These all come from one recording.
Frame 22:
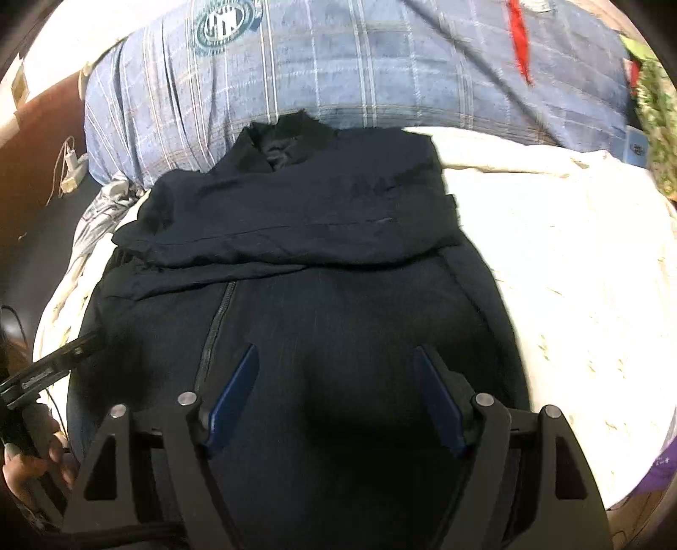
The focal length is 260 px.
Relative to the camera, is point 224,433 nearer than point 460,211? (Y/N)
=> Y.
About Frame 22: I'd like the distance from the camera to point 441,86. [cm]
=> Point 441,86 sits about 29.7cm away.
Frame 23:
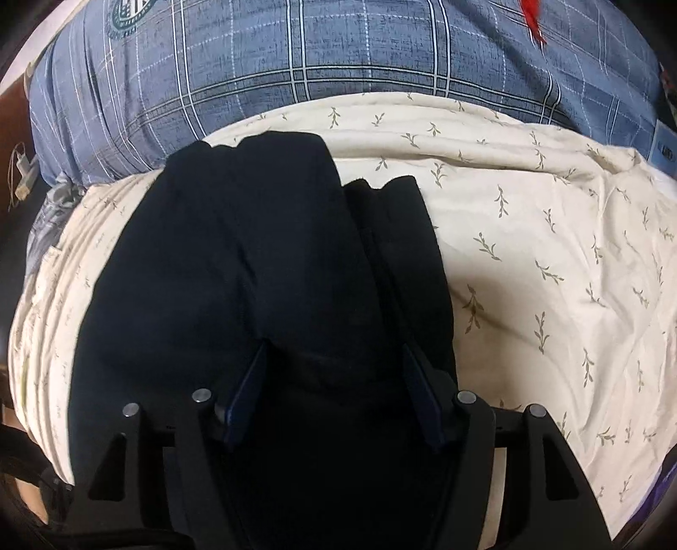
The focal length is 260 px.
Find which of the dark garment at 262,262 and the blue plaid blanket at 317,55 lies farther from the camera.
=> Looks like the blue plaid blanket.
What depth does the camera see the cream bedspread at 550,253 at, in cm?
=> The camera is 13.8cm from the cream bedspread at 550,253.
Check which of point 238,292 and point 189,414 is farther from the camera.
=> Looks like point 238,292.
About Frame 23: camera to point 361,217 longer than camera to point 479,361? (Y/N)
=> Y.
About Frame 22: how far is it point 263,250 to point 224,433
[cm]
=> The distance is about 15.7cm.
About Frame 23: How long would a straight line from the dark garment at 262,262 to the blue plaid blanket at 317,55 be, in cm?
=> Roughly 24.6cm.
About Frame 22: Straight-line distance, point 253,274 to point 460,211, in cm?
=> Straight line: 20.6cm.
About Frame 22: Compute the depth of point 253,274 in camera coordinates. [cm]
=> About 21.2cm from the camera.
